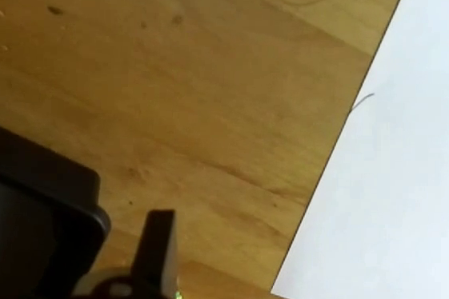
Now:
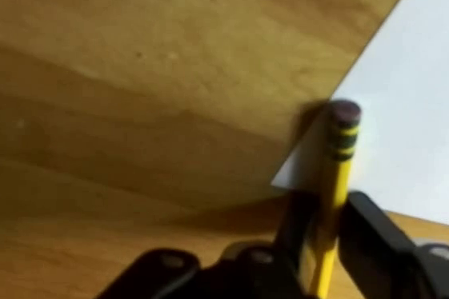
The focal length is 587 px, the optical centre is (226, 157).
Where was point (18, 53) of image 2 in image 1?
[126, 234]
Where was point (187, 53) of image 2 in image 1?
[191, 235]
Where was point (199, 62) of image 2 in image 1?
[196, 239]
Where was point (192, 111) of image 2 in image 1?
[195, 260]
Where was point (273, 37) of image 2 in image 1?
[225, 230]
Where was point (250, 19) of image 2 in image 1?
[215, 223]
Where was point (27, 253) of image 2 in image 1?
out of view
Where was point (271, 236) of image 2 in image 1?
on the gripper
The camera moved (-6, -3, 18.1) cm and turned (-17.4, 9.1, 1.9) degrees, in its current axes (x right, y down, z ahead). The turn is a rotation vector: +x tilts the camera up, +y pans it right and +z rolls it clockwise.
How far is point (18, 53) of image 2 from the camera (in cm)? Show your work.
Same point in image 1: (126, 234)
Lens distortion: small
With the camera's turn undone = (126, 234) rotated by (17.4, -9.1, -1.9) degrees = (25, 58)
Disparity in x = 25 - 18 = 7 px, too small to triangulate
Depth by eye ~ 12.2 cm
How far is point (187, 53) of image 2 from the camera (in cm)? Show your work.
Same point in image 1: (191, 235)
Lens distortion: small
With the camera's turn undone = (191, 235) rotated by (17.4, -9.1, -1.9) degrees = (94, 57)
Disparity in x = 94 - 187 = -93 px
Pixels from centre = 94 - 226 = -132 px
Depth = (focal length * move right - pixels from centre * move ahead) / disparity = (587 * (-6) - (-132) * 18.1) / (-93) = (-3522 - (-2389.2)) / (-93) = -1132.8 / (-93) = 12.2 cm
